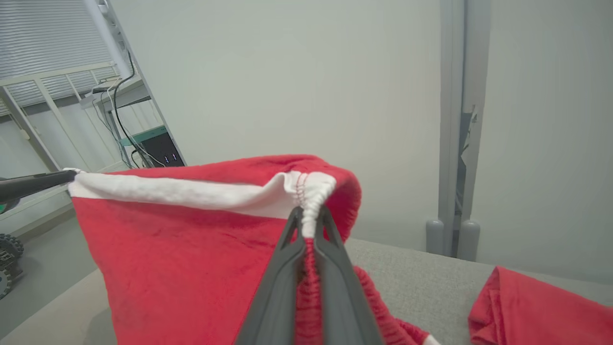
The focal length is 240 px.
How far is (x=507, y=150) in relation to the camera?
1.332 ft

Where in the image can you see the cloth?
[182, 248]

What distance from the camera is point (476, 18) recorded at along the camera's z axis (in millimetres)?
352

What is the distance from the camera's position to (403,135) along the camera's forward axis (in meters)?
0.48

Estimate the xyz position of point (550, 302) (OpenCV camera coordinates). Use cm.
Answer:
(19.4, 8.7, 17.6)

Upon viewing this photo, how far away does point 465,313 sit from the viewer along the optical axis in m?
0.23

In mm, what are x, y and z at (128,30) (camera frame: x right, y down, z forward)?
(-560, -509, 718)

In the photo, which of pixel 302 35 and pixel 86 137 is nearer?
pixel 302 35

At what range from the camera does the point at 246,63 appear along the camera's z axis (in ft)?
1.93

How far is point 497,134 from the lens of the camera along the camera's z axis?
1.327 ft

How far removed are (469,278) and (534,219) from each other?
0.959 feet

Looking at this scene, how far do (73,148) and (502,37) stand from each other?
2459mm

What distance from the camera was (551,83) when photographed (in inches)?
13.17

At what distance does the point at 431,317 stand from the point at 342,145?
40.9 cm

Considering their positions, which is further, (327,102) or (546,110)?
(327,102)

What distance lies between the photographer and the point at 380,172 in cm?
54.5

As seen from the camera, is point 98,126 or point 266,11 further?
point 98,126

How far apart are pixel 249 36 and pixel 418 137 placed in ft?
1.47
